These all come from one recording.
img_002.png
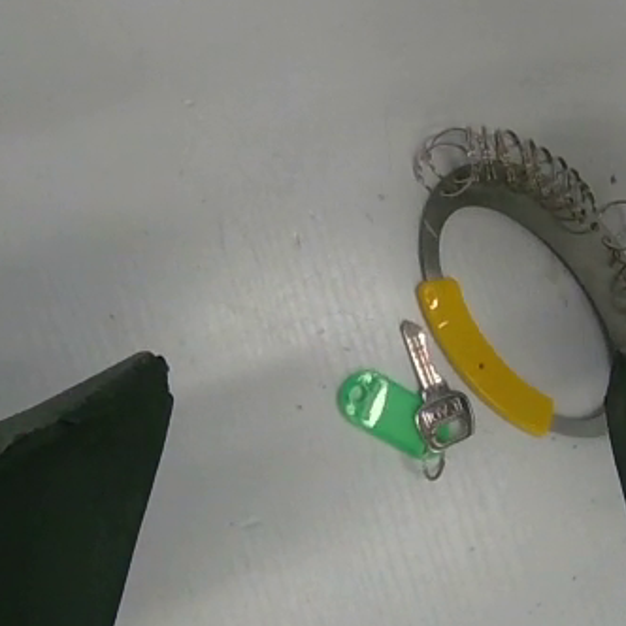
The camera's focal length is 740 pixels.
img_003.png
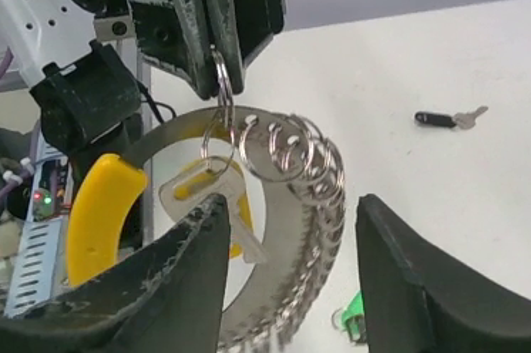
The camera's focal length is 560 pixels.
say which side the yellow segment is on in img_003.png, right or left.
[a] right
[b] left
b
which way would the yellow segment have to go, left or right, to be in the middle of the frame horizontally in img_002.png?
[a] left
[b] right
a
